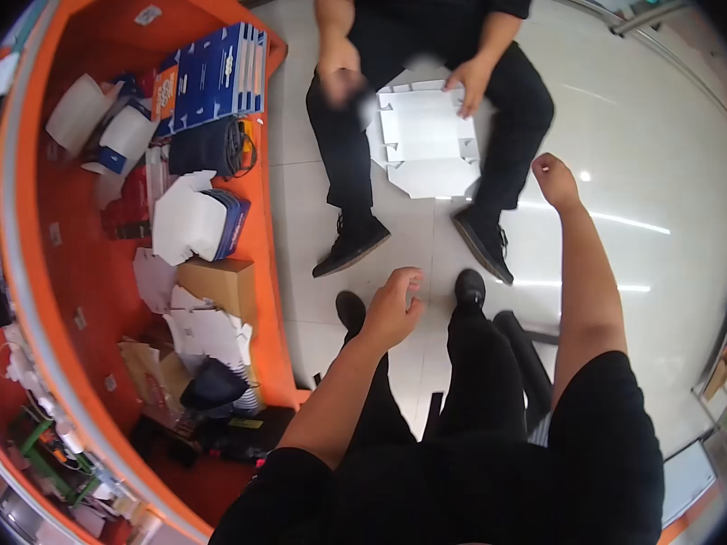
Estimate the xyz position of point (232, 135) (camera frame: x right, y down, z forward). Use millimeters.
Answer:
(-339, -360, 609)

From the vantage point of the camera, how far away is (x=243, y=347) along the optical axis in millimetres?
812

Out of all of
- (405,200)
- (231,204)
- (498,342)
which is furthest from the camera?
(405,200)

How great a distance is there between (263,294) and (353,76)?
68.3 centimetres

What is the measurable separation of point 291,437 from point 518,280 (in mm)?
854

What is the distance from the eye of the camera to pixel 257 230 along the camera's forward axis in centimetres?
80.1

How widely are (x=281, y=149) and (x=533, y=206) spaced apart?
0.880 metres

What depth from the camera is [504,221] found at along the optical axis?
80.9cm

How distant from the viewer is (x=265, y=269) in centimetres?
83.1

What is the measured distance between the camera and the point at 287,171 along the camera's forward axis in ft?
2.964

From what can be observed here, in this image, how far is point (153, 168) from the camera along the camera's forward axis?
659mm

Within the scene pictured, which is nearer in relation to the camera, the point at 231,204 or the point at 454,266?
the point at 231,204

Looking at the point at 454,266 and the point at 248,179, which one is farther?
the point at 454,266

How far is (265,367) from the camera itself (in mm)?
962

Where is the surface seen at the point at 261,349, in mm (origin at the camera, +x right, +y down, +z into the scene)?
(-370, 275, 942)

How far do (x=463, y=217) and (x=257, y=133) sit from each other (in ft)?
2.163

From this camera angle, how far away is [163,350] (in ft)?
2.740

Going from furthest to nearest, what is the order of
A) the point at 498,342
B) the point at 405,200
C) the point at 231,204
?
1. the point at 405,200
2. the point at 231,204
3. the point at 498,342

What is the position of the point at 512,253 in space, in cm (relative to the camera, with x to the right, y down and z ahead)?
(49.1, -6.5, 83.3)

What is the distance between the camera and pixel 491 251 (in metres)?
0.808

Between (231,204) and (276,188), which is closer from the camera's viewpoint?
(231,204)

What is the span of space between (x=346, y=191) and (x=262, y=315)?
0.488 meters

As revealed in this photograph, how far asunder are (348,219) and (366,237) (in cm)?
8.2
